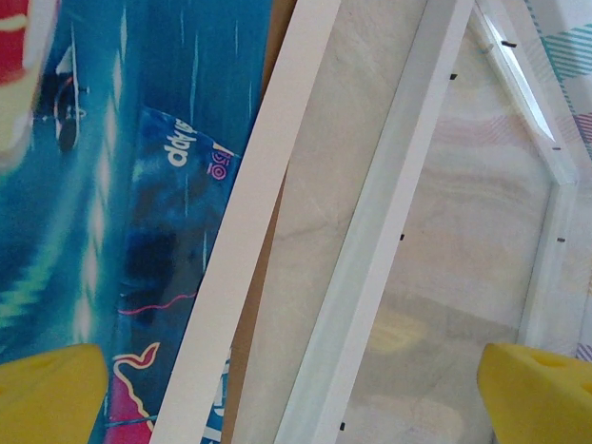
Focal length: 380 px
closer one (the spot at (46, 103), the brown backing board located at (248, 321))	The spot at (46, 103)
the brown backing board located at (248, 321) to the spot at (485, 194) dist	277 millimetres
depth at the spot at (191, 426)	167 millimetres
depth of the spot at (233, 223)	174 millimetres
